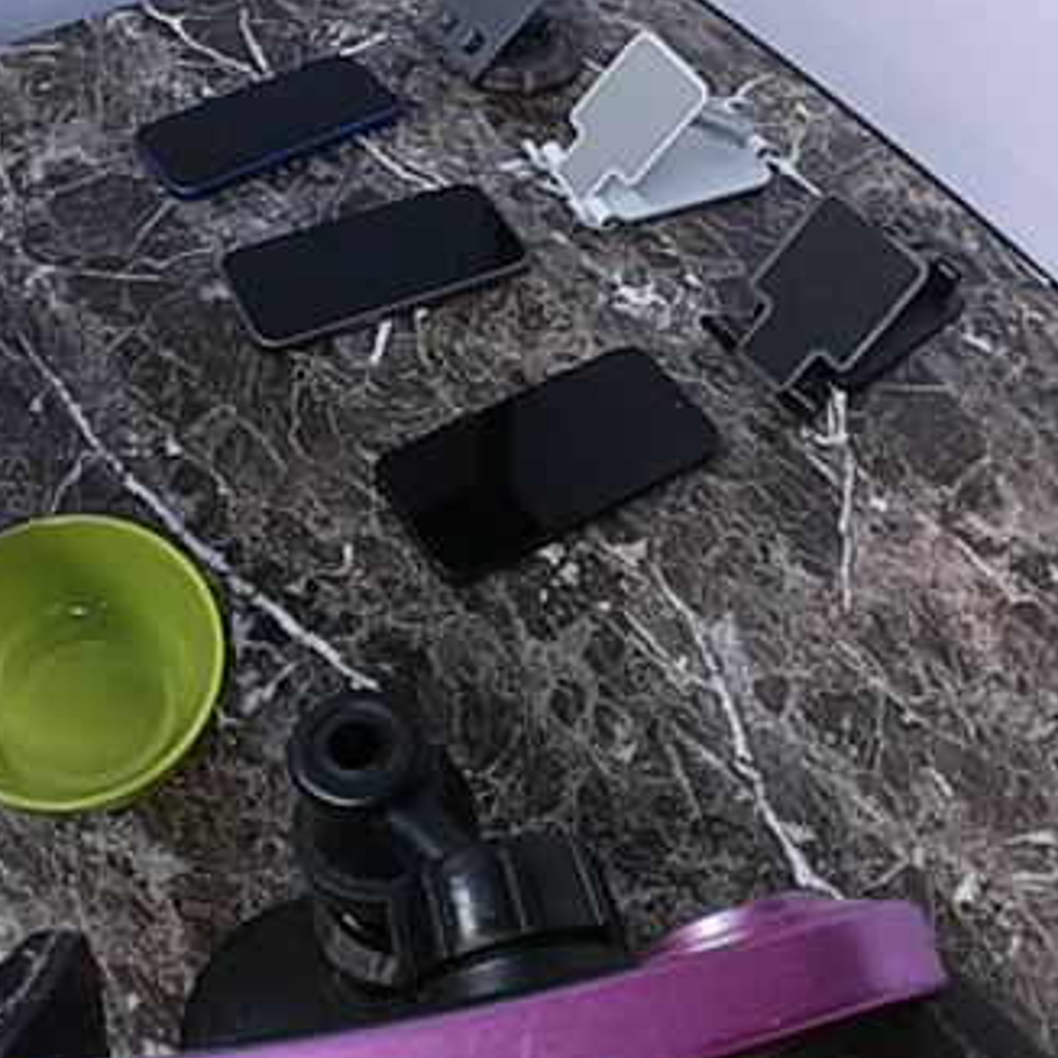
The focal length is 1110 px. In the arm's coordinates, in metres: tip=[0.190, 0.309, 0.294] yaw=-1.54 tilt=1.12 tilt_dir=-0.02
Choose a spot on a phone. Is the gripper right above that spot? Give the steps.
Phone: pixel (529, 467)
Where the gripper would land: (456, 1018)
Gap right in the picture ~ 0.056 m
Gap up in the picture ~ 0.271 m
Picture right, in the arm's axes = (cos(yaw), sin(yaw)) = (cos(-1.54), sin(-1.54)) = (0.031, -1.000)
Picture up, in the arm's axes = (-sin(yaw), cos(yaw)) = (1.000, 0.031)
Move = gap right * picture right + gap up * picture up = 0.056 * (0.031, -1.000) + 0.271 * (1.000, 0.031) = (0.273, -0.048) m
New position = tip + move = (0.190, 0.309) + (0.273, -0.048) = (0.463, 0.261) m
Distance to move = sqrt(0.273**2 + (-0.048)**2) = 0.277 m
Lined up (within 0.02 m)? 0.277 >= 0.02, so no
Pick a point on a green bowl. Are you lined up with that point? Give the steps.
Green bowl: pixel (66, 651)
Where the gripper would land: (456, 1018)
Gap right in the picture ~ -0.125 m
Gap up in the picture ~ 0.167 m
Picture right, in the arm's axes = (cos(yaw), sin(yaw)) = (cos(-1.54), sin(-1.54)) = (0.031, -1.000)
Picture up, in the arm's axes = (-sin(yaw), cos(yaw)) = (1.000, 0.031)
Move = gap right * picture right + gap up * picture up = -0.125 * (0.031, -1.000) + 0.167 * (1.000, 0.031) = (0.163, 0.130) m
New position = tip + move = (0.190, 0.309) + (0.163, 0.130) = (0.353, 0.439) m
Distance to move = sqrt(0.163**2 + 0.130**2) = 0.208 m
Lined up (within 0.02 m)? 0.208 >= 0.02, so no
